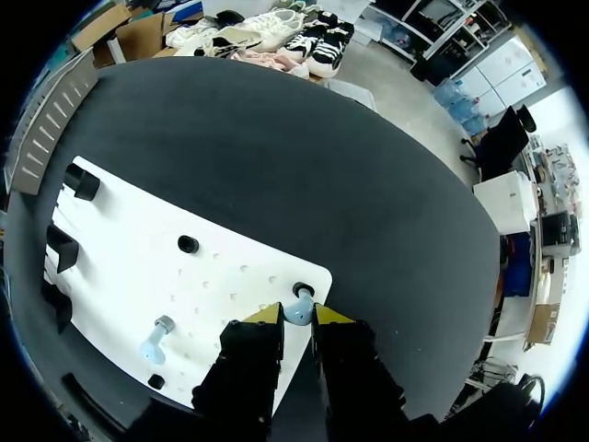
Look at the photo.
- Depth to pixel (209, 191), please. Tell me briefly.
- Maybe 13.1 centimetres.
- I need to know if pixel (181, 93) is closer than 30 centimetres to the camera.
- Yes
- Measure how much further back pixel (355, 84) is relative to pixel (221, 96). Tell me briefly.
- Roughly 106.2 centimetres.
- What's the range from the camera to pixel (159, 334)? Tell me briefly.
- 8.4 centimetres.
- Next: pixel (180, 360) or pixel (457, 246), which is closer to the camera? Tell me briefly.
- Pixel (180, 360), I think.
